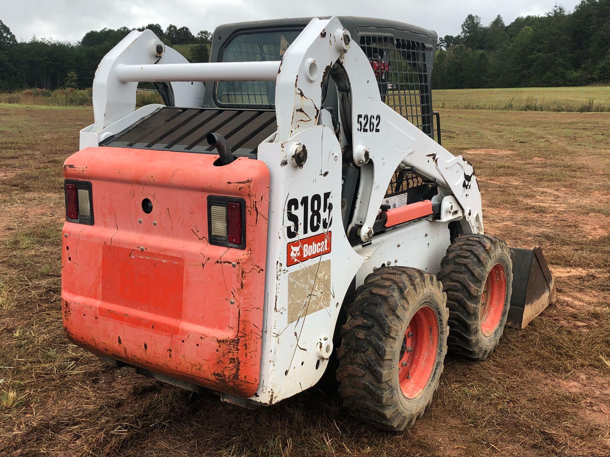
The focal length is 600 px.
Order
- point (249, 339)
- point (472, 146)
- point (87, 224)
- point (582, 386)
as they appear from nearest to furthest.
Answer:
point (249, 339) → point (87, 224) → point (582, 386) → point (472, 146)

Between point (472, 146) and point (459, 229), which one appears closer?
point (459, 229)

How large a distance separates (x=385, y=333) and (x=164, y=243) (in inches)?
46.0

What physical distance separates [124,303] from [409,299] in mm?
1439

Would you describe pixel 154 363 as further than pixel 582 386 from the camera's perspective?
No

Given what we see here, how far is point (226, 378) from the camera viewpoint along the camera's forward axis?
2.66 m

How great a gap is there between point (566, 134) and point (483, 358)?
1937 cm

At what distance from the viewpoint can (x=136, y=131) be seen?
3416 mm

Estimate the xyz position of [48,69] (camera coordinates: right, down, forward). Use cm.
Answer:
(-3020, -1868, 7038)

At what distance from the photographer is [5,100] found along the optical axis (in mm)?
40469

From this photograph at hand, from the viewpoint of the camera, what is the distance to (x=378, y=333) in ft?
9.83

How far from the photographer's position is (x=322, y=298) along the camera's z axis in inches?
114

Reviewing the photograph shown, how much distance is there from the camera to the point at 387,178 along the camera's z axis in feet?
11.3

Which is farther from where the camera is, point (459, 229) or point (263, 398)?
point (459, 229)

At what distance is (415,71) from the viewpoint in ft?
13.7

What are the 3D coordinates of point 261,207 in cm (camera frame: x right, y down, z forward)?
(-18, -9, 254)

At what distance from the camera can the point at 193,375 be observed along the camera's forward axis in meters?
2.75

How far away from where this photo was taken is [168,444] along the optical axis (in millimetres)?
3172

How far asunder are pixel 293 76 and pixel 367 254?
3.87 ft

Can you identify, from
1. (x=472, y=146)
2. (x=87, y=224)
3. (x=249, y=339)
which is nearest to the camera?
(x=249, y=339)

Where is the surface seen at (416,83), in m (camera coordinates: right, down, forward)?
(0.78, -1.01, 4.17)

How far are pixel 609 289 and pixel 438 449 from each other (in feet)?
11.5

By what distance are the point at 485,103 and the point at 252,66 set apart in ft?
133
